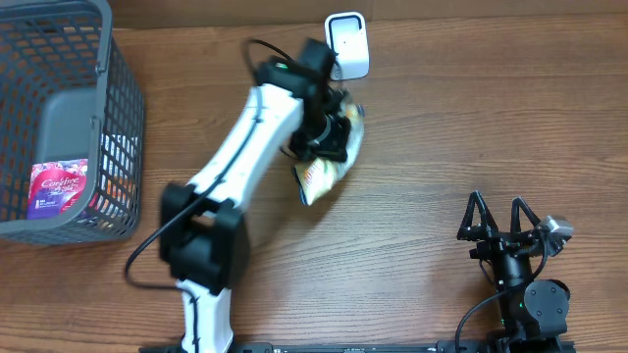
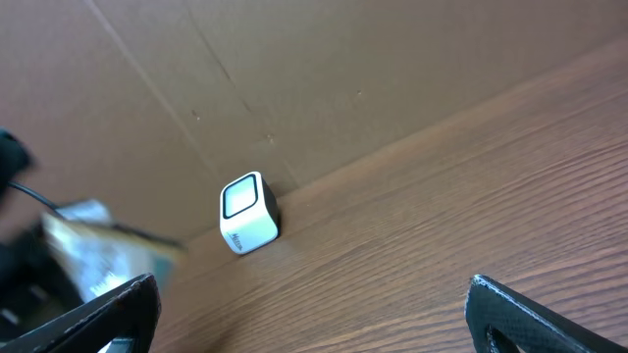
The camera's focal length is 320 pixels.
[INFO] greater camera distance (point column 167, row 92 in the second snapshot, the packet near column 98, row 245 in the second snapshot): point column 167, row 92 in the second snapshot
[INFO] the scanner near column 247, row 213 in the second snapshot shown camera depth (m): 0.524
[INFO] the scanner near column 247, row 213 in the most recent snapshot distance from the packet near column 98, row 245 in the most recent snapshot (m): 0.259
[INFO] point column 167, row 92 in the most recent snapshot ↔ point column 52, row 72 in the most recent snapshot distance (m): 0.221
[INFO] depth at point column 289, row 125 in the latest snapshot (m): 0.619
